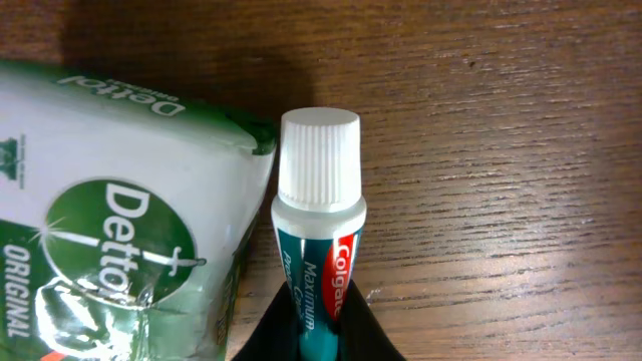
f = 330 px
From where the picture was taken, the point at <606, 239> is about 3.7 in away.
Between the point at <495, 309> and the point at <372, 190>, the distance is 2.3 in.
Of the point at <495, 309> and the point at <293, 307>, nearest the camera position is the point at <293, 307>.
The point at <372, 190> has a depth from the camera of 3.5 in.
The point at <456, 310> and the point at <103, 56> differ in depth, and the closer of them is the point at <103, 56>.
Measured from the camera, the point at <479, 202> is 3.5 in away.
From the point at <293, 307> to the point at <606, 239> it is 3.6 in.
